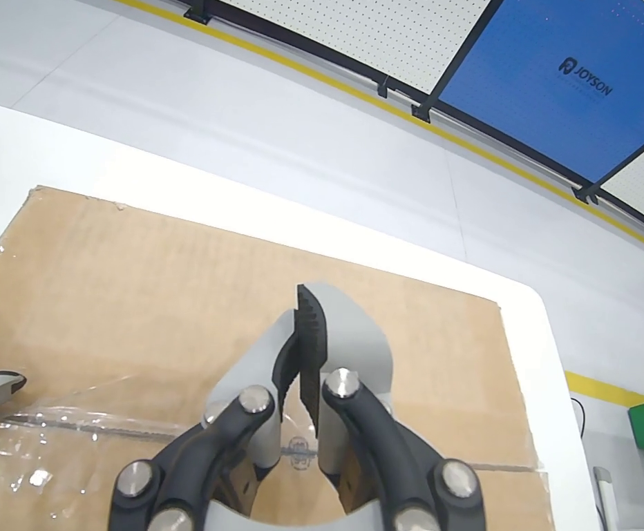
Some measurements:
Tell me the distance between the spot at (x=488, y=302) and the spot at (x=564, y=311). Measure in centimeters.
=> 184.6cm
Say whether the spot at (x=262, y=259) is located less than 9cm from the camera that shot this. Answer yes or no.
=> No
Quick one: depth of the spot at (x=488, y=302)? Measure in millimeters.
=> 258mm
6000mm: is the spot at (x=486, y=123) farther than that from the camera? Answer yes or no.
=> No
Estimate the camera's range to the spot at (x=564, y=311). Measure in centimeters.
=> 170.6cm
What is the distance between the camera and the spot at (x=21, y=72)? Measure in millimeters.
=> 1277mm
